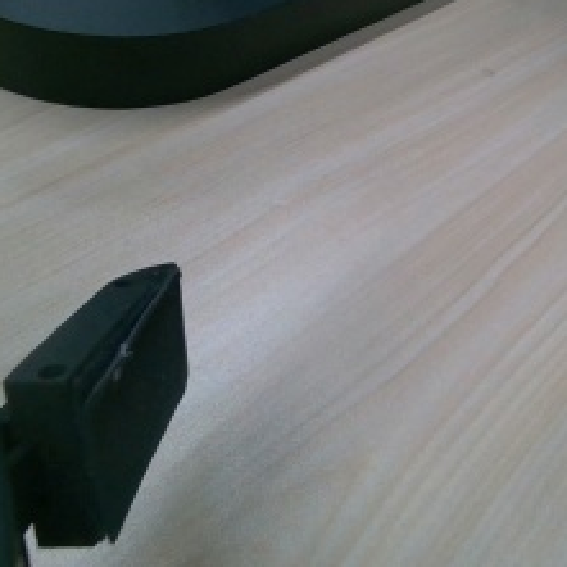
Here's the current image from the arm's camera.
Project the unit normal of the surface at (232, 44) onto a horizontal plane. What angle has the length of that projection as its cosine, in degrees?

3 deg

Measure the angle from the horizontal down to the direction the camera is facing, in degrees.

59 deg

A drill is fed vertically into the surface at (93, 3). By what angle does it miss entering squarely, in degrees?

2 deg

